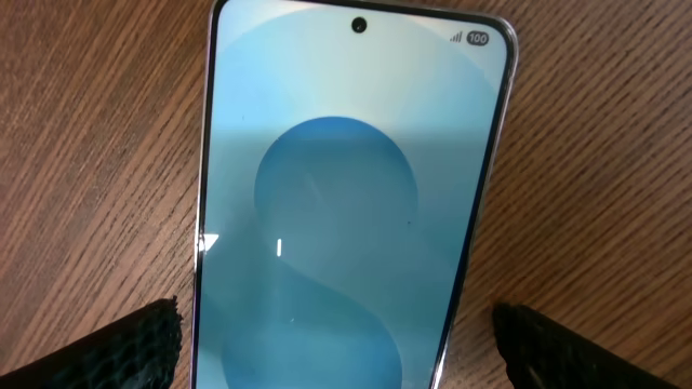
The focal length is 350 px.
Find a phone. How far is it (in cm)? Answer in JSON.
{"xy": [359, 86], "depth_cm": 8.2}
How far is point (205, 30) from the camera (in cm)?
8.9
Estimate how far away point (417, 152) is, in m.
0.084
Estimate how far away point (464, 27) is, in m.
0.077
